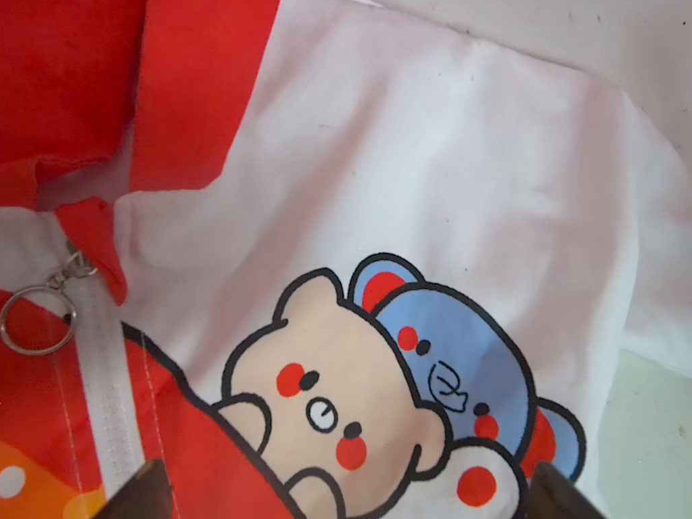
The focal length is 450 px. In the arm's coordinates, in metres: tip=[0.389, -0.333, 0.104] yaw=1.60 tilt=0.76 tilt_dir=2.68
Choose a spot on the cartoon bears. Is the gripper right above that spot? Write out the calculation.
Cartoon bears: at (321, 394)
Where the gripper would land: (249, 416)
Offset right in the image: about 0.028 m
Offset up in the image: about 0.005 m
Image right, in the arm's axes = (cos(yaw), sin(yaw)) = (cos(1.60), sin(1.60)) = (-0.029, 1.000)
Image up, in the arm's axes = (-sin(yaw), cos(yaw)) = (-1.000, -0.029)
Move = offset right * image right + offset up * image up = 0.028 * (-0.029, 1.000) + 0.005 * (-1.000, -0.029) = (-0.006, 0.028) m
New position = tip + move = (0.389, -0.333) + (-0.006, 0.028) = (0.383, -0.305) m
Length of the move = sqrt((-0.006)^2 + 0.028^2) = 0.029 m
Lined up (within 0.02 m)? 0.029 >= 0.02, so no
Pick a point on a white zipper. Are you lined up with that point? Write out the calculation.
White zipper: at (104, 394)
Where the gripper would land: (249, 416)
Offset right in the image: about -0.049 m
Offset up in the image: about 0.009 m
Image right, in the arm's axes = (cos(yaw), sin(yaw)) = (cos(1.60), sin(1.60)) = (-0.029, 1.000)
Image up, in the arm's axes = (-sin(yaw), cos(yaw)) = (-1.000, -0.029)
Move = offset right * image right + offset up * image up = -0.049 * (-0.029, 1.000) + 0.009 * (-1.000, -0.029) = (-0.008, -0.049) m
New position = tip + move = (0.389, -0.333) + (-0.008, -0.049) = (0.381, -0.382) m
Length of the move = sqrt((-0.008)^2 + (-0.049)^2) = 0.050 m
Lined up (within 0.02 m)? 0.050 >= 0.02, so no
